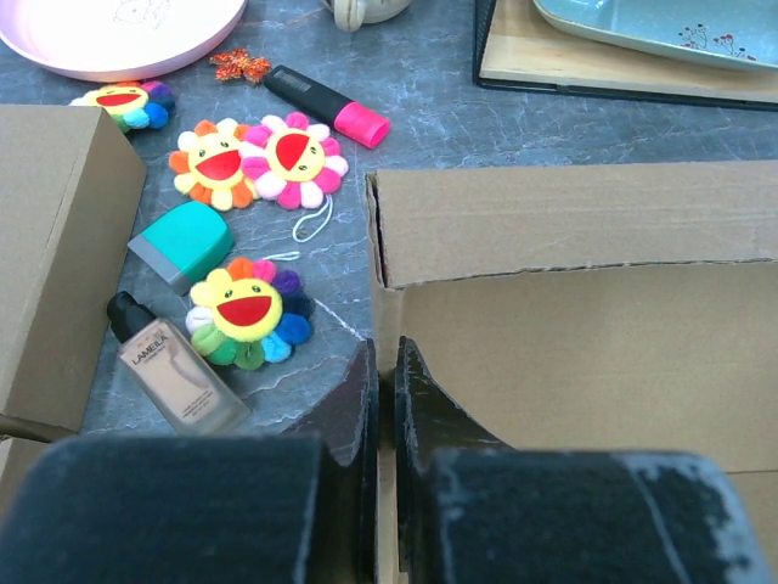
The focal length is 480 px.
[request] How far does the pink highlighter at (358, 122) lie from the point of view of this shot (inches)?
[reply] It's about 13.4 in away.
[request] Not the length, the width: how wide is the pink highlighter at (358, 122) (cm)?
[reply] Best guess: 2.4 cm.
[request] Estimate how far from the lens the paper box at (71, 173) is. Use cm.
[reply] It's roughly 25.8 cm from the lens.
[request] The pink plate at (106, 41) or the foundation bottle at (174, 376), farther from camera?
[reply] That's the pink plate.
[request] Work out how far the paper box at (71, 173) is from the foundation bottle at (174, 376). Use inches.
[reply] Somewhere around 5.0 in.
